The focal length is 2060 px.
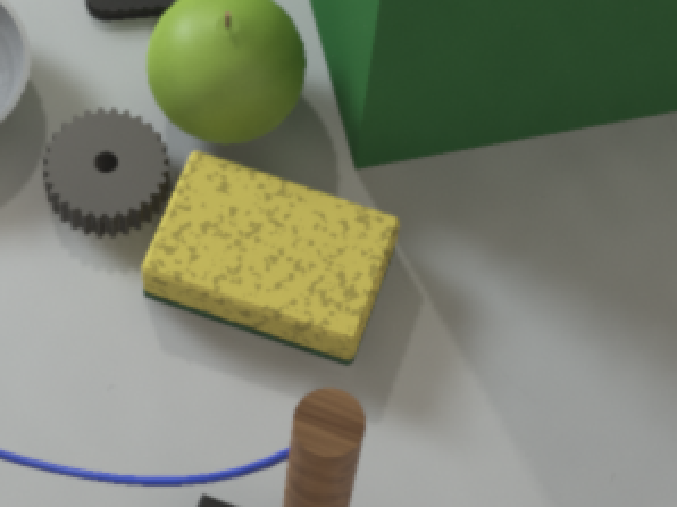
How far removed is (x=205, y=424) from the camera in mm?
928

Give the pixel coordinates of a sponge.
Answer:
(271, 258)

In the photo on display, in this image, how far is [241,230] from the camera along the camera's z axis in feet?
3.074

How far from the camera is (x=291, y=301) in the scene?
3.029ft

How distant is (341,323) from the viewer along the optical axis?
920mm

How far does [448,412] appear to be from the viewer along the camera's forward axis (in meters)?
0.937

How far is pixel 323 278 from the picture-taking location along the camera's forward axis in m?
0.929
